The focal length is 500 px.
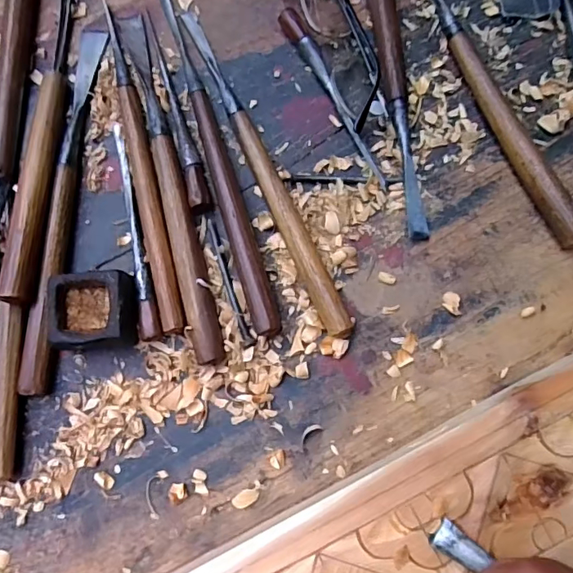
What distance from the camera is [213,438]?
0.309 metres

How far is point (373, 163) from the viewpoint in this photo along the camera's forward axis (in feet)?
1.078

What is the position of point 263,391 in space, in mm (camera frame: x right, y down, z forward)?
(-14, 65, 308)

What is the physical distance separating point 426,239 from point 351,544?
18.6 centimetres

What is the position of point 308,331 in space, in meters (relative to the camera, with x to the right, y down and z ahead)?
(0.014, 0.028, 0.315)

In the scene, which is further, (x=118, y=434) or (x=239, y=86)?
(x=239, y=86)

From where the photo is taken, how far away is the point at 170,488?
303mm

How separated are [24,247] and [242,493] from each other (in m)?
0.202

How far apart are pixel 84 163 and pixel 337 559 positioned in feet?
0.964

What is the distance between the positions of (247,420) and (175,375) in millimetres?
53

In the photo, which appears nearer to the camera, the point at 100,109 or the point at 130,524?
the point at 130,524

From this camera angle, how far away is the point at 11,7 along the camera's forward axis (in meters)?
0.347

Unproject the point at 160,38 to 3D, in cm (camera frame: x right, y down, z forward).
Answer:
(-8.9, -17.6, 35.4)

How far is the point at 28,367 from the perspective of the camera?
0.308 metres

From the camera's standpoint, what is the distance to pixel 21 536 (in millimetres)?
304

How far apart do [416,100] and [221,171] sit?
0.464 feet

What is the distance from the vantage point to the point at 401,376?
0.307 m

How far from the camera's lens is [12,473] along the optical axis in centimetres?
30.9

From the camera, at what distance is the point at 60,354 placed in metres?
0.324

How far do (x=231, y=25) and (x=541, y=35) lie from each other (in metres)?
0.215
